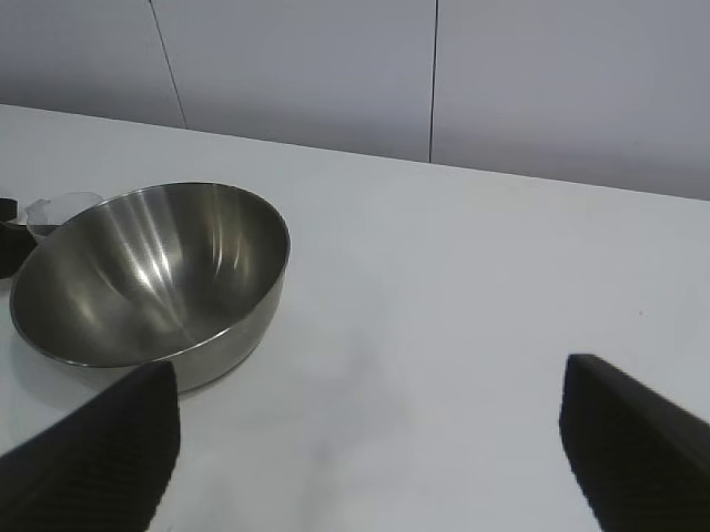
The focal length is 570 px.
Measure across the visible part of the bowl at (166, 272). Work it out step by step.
Real size: about 20.3 cm
Edge pixels: (37, 247), (276, 306)
Size in the image = sqrt((276 - 37)^2 + (306 - 247)^2) = 246 px
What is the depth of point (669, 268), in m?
0.57
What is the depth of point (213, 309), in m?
0.53
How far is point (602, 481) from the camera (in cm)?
10.5
